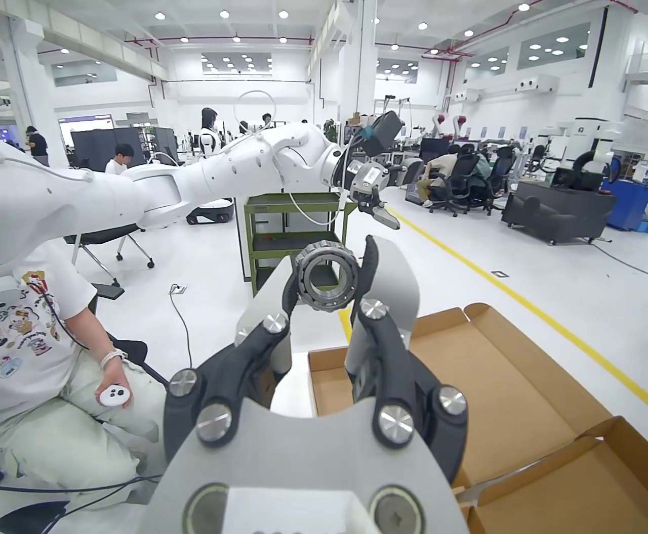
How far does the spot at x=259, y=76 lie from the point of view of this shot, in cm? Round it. 583 centimeters.
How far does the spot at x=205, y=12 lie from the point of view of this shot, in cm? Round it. 440 centimeters.
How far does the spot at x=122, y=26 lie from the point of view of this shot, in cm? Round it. 432 centimeters.
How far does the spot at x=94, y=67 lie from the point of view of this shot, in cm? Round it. 501 centimeters.
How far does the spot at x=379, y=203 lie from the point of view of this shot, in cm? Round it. 42 centimeters.
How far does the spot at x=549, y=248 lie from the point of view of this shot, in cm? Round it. 281 centimeters.
